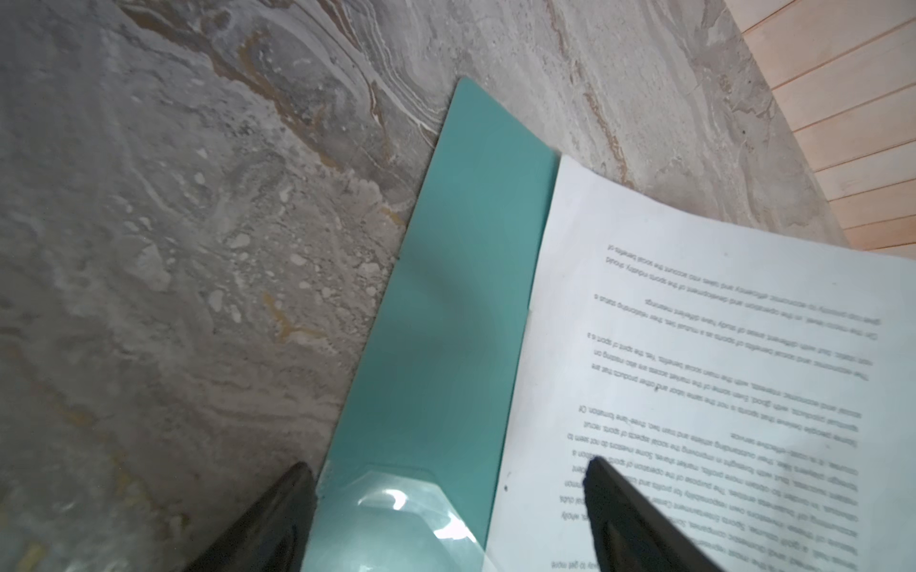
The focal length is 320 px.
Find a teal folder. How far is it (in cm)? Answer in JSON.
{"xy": [424, 418], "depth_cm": 11.8}
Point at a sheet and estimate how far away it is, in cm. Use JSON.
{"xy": [717, 362], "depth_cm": 19.2}
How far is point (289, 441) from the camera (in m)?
0.097
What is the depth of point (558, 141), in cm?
16.4
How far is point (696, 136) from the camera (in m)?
0.239
